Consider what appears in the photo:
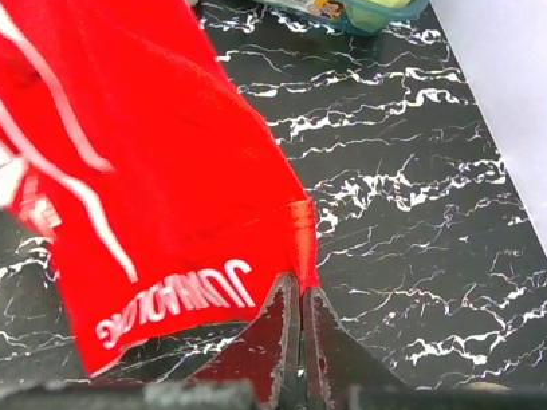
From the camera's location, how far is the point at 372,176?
2.242ft

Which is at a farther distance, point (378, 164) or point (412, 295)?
point (378, 164)

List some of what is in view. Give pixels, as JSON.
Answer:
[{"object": "lettering", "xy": [176, 303]}]

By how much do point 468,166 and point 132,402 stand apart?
30.34 inches

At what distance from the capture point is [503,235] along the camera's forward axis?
716 mm

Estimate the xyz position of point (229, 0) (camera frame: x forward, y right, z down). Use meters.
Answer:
(0.719, -0.057, -0.273)

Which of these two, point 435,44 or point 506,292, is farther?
point 435,44

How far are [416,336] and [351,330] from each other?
0.09 meters

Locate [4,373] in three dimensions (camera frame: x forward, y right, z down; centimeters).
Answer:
(47.5, -24.0, 15.0)

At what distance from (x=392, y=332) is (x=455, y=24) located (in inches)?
19.66

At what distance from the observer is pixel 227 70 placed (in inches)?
26.56

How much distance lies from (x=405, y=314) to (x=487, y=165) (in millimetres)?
281

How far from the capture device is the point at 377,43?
779 mm

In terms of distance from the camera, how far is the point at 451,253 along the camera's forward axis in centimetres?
67.6

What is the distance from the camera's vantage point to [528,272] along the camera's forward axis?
0.71 m

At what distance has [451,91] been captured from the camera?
2.594 feet

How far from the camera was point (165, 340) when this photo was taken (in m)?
0.53
